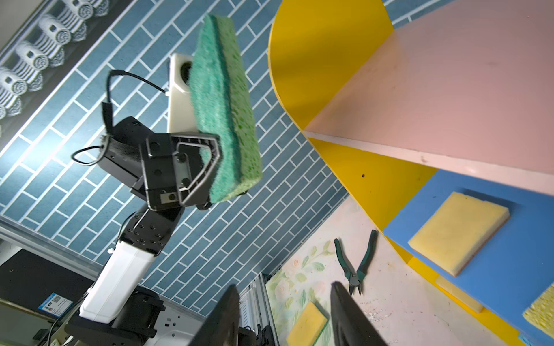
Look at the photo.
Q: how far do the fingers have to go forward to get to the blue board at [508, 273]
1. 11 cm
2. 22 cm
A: 1
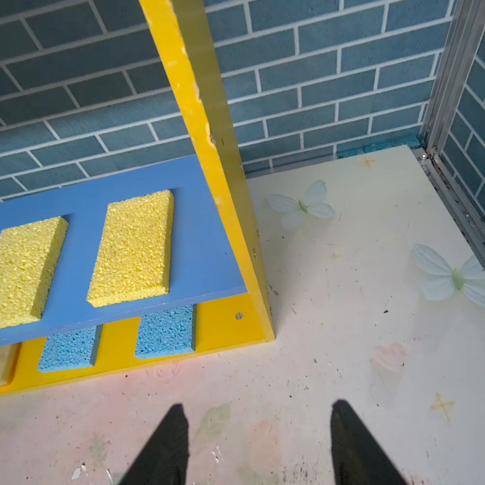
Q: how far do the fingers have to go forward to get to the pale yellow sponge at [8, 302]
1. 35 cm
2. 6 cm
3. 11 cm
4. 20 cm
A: 4
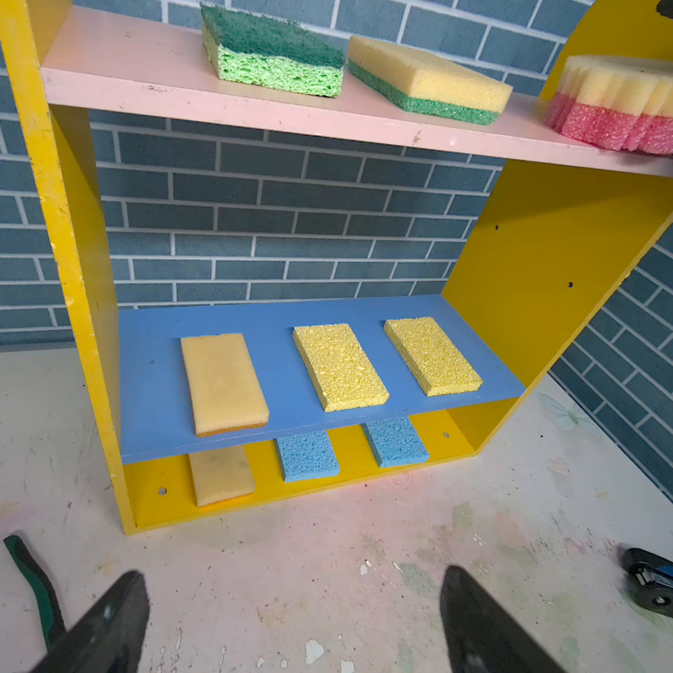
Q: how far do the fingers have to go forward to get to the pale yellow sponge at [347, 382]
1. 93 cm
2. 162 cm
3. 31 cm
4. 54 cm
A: 3
